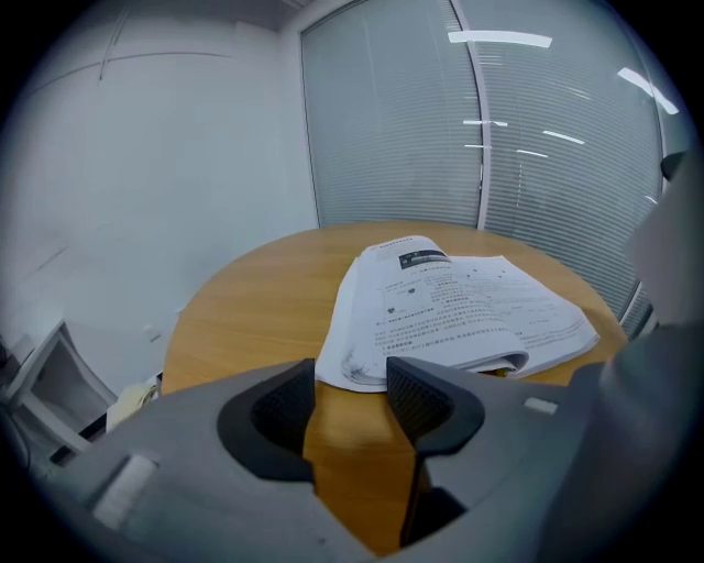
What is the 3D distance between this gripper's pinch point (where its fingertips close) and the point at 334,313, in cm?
10.1

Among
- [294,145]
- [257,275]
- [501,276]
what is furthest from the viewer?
[294,145]

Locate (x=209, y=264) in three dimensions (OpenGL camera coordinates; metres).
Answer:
(-0.928, 0.091, -0.876)

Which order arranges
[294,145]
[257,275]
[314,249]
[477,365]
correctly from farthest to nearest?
[294,145]
[314,249]
[257,275]
[477,365]

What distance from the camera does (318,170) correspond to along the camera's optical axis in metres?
1.079

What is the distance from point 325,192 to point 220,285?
105.4cm

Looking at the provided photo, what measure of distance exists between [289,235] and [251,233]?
0.604m

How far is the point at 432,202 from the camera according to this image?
30.67 inches

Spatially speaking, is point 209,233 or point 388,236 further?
point 209,233

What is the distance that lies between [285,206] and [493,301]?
4.317 ft

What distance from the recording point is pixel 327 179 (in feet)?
3.526

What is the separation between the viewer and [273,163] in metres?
0.990

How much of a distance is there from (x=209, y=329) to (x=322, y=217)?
119.4cm

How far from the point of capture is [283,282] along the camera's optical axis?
0.298 metres

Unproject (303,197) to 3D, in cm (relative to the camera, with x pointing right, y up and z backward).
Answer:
(-38.9, 63.5, -119.1)

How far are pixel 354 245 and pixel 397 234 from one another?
171 mm

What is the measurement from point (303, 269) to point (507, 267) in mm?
418

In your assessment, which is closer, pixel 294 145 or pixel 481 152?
pixel 481 152

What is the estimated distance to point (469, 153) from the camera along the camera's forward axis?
22.46 inches

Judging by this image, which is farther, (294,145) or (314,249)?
(294,145)

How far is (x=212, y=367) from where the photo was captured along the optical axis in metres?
0.134

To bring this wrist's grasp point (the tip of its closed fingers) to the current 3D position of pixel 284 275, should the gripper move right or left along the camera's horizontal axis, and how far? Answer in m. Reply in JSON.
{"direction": "left", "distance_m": 0.148}

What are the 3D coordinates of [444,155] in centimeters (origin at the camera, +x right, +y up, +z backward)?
(44.9, 60.2, -63.8)

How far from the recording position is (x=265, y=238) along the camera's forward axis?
1.107m

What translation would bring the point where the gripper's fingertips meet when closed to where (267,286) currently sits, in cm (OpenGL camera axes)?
(-16.6, 3.9, -17.8)

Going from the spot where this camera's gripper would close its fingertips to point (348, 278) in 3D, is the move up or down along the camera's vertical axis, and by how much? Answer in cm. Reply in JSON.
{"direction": "up", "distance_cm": 5.3}

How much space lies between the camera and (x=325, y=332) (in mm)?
180
